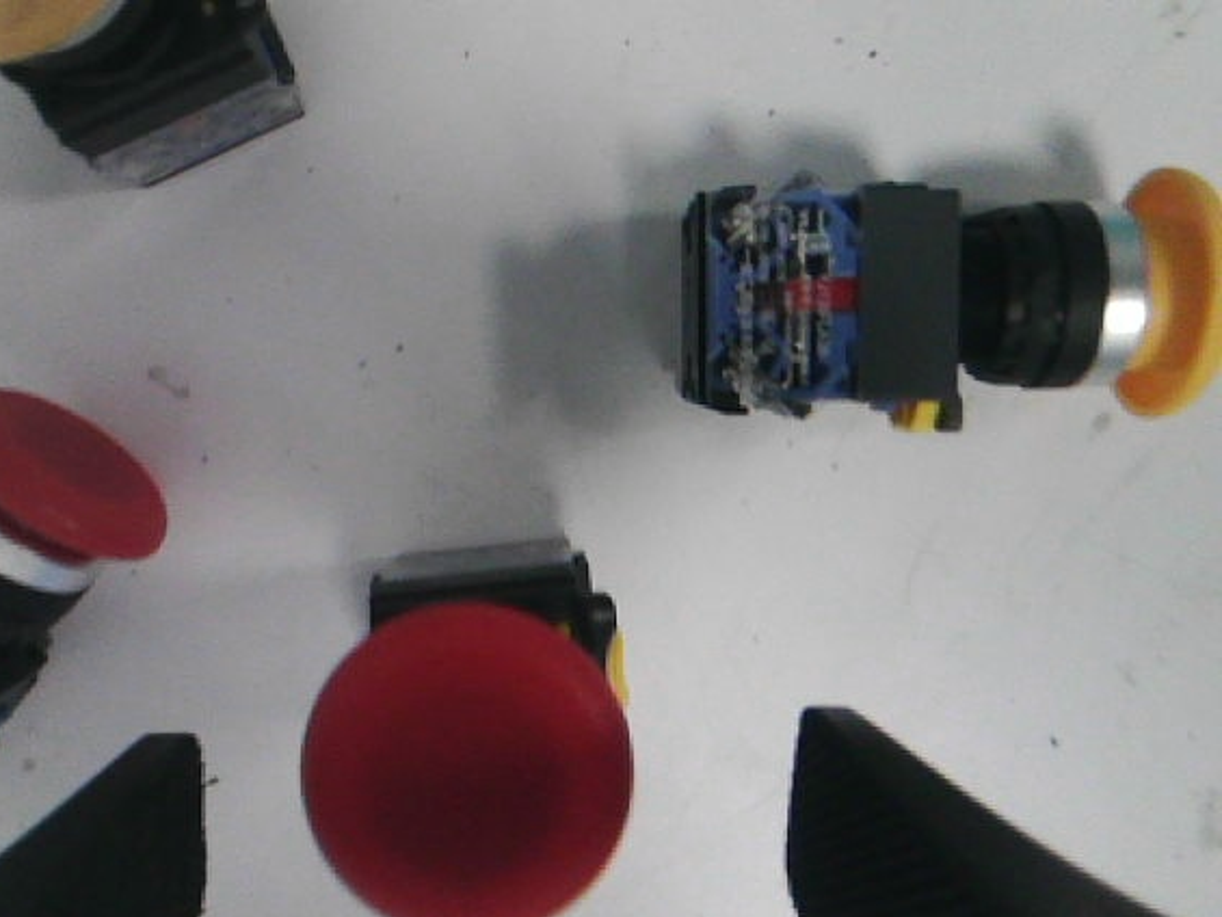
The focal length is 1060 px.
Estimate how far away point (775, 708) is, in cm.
19.7
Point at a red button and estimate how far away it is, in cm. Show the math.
Pixel: (470, 740)
Edges: (303, 769), (630, 769)
Size in the image = 630 − 303 = 327 px
Real size ≈ 3.8 cm
Distance from the camera = focal length × real size ÷ size in the image = 1060 × 3.8 ÷ 327 = 12.3 cm
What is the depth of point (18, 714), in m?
0.196
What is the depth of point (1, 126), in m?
0.184
